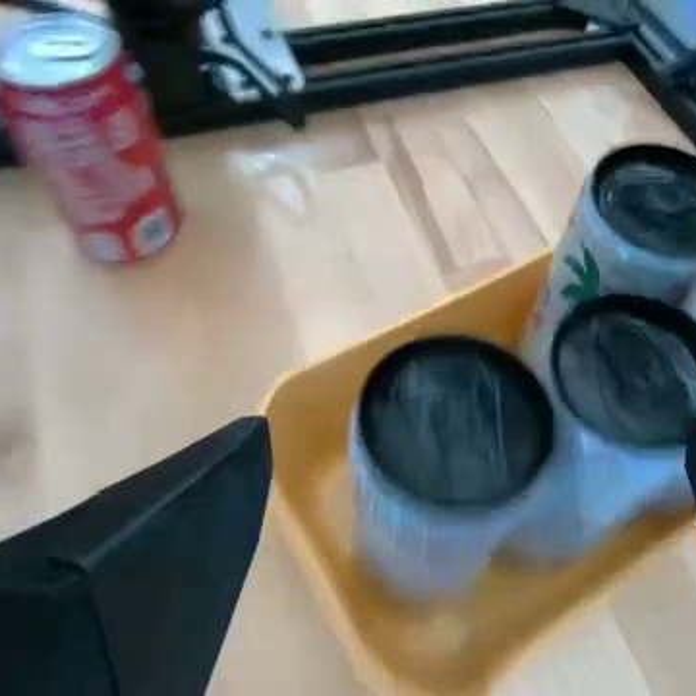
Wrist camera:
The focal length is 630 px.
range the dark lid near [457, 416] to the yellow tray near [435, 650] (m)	0.155
